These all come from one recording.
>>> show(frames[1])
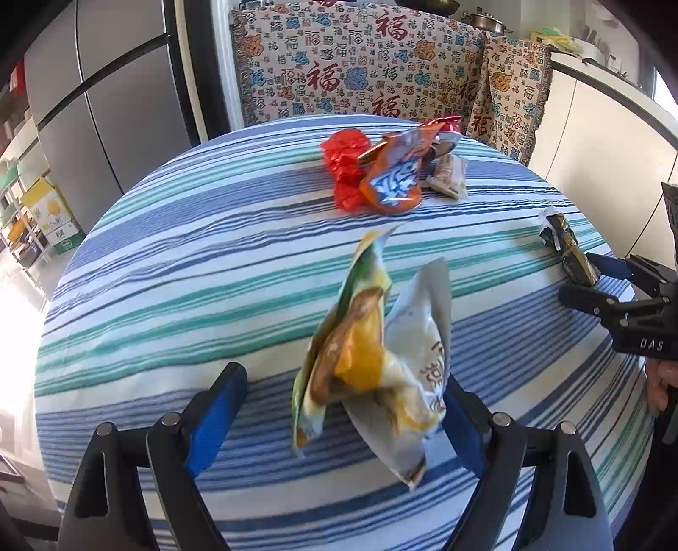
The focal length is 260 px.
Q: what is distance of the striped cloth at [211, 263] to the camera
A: Approx. 17.3 centimetres.
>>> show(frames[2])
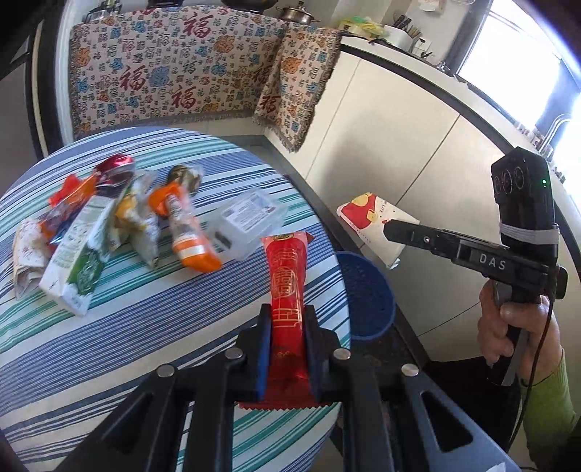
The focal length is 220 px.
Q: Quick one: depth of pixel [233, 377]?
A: Approx. 6.7 centimetres.
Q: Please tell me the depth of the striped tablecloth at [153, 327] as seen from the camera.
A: Approx. 16.5 centimetres.
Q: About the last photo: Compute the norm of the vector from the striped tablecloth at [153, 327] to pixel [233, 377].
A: Approx. 14.3 centimetres.
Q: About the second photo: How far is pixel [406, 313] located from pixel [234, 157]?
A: Approx. 76.0 centimetres.
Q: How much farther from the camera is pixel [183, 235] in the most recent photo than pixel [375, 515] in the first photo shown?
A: 11.7 centimetres.
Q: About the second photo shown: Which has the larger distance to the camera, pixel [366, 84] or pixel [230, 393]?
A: Pixel [366, 84].
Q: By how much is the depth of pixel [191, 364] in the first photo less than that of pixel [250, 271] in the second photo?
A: 10.4 centimetres.
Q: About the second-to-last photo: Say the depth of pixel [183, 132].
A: Approx. 68.7 centimetres.
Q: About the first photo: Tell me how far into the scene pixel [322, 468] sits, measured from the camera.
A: Approx. 9.9 centimetres.
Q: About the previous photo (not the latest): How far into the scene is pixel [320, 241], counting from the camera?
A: Approx. 18.3 centimetres.
